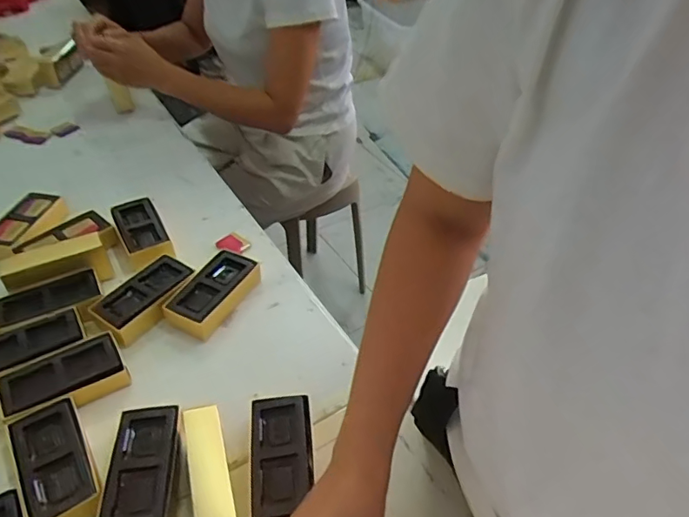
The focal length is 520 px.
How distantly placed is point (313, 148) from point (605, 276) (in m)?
0.944

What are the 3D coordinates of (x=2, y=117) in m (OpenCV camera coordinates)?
(-0.646, -0.267, 0.987)

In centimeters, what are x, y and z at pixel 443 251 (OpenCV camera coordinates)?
(7.2, -0.5, 38.2)

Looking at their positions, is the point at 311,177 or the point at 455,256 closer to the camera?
the point at 455,256

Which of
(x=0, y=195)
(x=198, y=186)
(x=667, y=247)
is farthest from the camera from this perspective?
(x=0, y=195)

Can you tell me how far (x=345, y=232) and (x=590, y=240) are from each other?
1618mm

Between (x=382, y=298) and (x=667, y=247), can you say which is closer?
(x=667, y=247)

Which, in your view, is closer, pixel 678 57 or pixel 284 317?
pixel 678 57

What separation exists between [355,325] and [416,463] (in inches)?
41.47

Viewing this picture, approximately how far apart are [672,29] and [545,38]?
0.163 feet

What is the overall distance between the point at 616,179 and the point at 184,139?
814 millimetres

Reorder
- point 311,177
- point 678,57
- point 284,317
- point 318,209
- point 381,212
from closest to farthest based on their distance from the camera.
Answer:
point 678,57, point 284,317, point 311,177, point 318,209, point 381,212

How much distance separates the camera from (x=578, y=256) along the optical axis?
228 millimetres

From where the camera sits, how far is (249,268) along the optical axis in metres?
0.643

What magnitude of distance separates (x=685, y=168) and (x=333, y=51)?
956 millimetres

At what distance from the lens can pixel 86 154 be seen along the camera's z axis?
896 millimetres

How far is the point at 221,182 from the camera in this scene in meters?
0.801

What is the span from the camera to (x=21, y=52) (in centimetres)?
116.8

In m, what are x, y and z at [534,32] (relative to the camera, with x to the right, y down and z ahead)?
(0.079, -0.094, 0.218)

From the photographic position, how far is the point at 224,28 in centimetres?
100.2

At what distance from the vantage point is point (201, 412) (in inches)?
18.52

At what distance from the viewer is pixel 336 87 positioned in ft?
3.601

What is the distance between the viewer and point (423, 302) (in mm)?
385
